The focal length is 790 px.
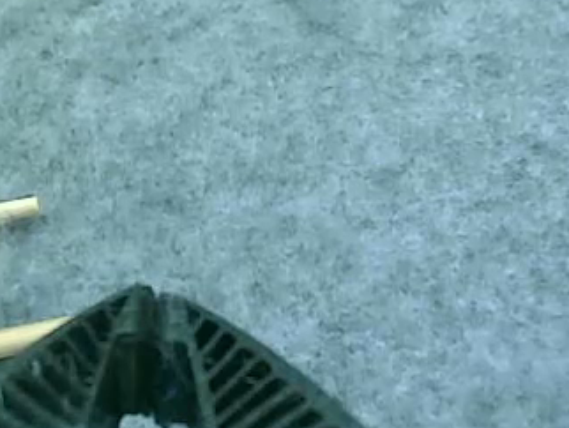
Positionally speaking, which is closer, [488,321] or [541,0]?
[488,321]

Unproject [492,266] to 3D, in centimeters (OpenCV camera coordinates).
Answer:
(4.4, 1.1, 17.5)

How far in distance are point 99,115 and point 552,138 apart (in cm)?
10.3

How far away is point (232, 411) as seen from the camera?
0.10m

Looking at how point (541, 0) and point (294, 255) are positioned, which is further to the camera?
point (541, 0)

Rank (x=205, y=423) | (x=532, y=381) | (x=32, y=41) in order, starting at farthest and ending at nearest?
(x=32, y=41) → (x=532, y=381) → (x=205, y=423)

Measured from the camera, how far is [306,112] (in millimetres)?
186

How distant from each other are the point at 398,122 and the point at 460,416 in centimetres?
6.5

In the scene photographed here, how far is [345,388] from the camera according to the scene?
16.4 centimetres

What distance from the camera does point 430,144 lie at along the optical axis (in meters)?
0.18

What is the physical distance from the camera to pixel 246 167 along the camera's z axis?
18.0cm

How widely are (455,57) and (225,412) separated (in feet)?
0.40

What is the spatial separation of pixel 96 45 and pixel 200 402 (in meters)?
0.12

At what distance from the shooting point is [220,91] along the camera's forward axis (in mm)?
187

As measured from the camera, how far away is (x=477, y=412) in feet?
0.54

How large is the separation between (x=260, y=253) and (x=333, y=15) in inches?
2.53

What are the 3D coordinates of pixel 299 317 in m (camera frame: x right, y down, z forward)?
(0.003, 0.021, 0.169)

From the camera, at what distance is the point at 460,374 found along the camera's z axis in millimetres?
166

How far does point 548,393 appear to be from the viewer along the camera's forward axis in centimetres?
16.6

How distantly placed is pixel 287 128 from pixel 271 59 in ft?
0.06

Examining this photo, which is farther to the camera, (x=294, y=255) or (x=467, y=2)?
(x=467, y=2)

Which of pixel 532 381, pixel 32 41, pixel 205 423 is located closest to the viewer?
pixel 205 423

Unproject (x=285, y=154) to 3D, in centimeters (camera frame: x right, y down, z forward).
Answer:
(0.0, -1.3, 18.2)
